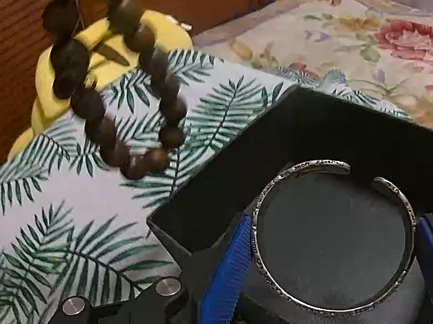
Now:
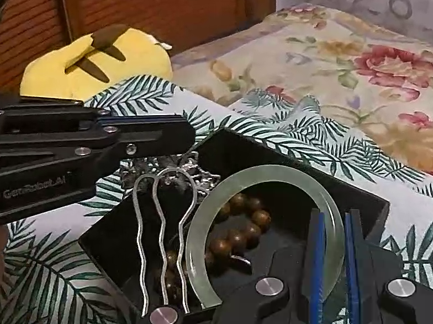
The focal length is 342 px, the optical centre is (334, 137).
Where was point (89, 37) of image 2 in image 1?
[105, 21]
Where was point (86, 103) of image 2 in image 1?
[115, 83]
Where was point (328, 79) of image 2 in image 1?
[350, 54]
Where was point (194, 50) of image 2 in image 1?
[211, 31]
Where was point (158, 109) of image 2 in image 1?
[199, 81]
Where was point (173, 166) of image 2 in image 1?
moved
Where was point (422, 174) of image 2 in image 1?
out of view
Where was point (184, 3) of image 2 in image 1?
out of view
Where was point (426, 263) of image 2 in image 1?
out of view
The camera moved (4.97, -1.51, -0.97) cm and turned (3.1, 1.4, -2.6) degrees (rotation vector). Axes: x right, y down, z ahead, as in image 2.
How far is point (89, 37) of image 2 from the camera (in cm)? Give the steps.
Match in image 1: (105, 21)
Lens distortion: too large to triangulate
Depth ≈ 55.8 cm
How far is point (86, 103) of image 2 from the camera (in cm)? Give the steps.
Match in image 1: (115, 83)
Lens distortion: too large to triangulate
Depth ≈ 34.3 cm
